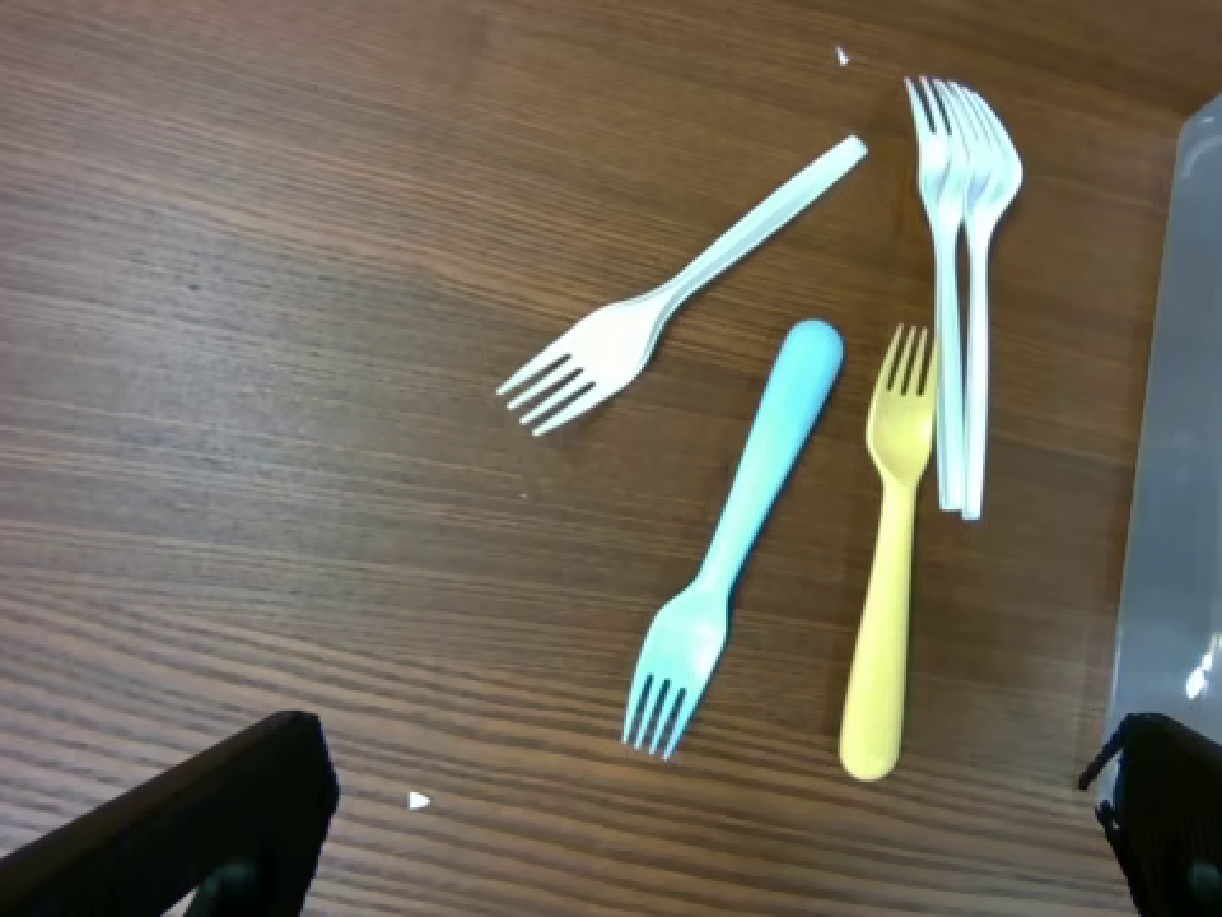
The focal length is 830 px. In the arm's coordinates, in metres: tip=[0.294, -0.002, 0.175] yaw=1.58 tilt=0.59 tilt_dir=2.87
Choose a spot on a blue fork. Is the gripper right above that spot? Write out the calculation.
Blue fork: at (683, 645)
Spot straight below the gripper: (621, 618)
Gap right in the image ≈ 0.021 m
Gap up in the image ≈ -0.009 m
Image right, in the arm's axes = (cos(yaw), sin(yaw)) = (cos(1.58), sin(1.58)) = (-0.009, 1.000)
Image up, in the arm's axes = (-sin(yaw), cos(yaw)) = (-1.000, -0.009)
Move = gap right · image right + gap up · image up = 0.021 · (-0.009, 1.000) + (-0.009) · (-1.000, -0.009) = (0.009, 0.021) m
New position = tip + move = (0.294, -0.002) + (0.009, 0.021) = (0.303, 0.019) m
Distance to move = √(0.009² + 0.021²) = 0.023 m
Lined up (within 0.02 m)? 0.023 ≥ 0.02, so no
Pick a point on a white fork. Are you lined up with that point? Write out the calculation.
White fork: at (591, 360)
Spot straight below the gripper: (621, 618)
Gap right in the image ≈ -0.012 m
Gap up in the image ≈ 0.087 m
Image right, in the arm's axes = (cos(yaw), sin(yaw)) = (cos(1.58), sin(1.58)) = (-0.009, 1.000)
Image up, in the arm's axes = (-sin(yaw), cos(yaw)) = (-1.000, -0.009)
Move = gap right · image right + gap up · image up = -0.012 · (-0.009, 1.000) + 0.087 · (-1.000, -0.009) = (-0.087, -0.013) m
New position = tip + move = (0.294, -0.002) + (-0.087, -0.013) = (0.207, -0.015) m
Distance to move = √((-0.087)² + (-0.013)²) = 0.088 m
Lined up (within 0.02 m)? 0.088 ≥ 0.02, so no
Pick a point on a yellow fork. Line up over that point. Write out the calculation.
Yellow fork: at (905, 393)
Spot straight below the gripper: (621, 618)
Gap right in the image ≈ 0.102 m
Gap up in the image ≈ 0.081 m
Image right, in the arm's axes = (cos(yaw), sin(yaw)) = (cos(1.58), sin(1.58)) = (-0.009, 1.000)
Image up, in the arm's axes = (-sin(yaw), cos(yaw)) = (-1.000, -0.009)
Move = gap right · image right + gap up · image up = 0.102 · (-0.009, 1.000) + 0.081 · (-1.000, -0.009) = (-0.082, 0.101) m
New position = tip + move = (0.294, -0.002) + (-0.082, 0.101) = (0.212, 0.099) m
Distance to move = √((-0.082)² + 0.101²) = 0.130 m
Already lined up (within 0.02 m)? 0.130 ≥ 0.02, so no
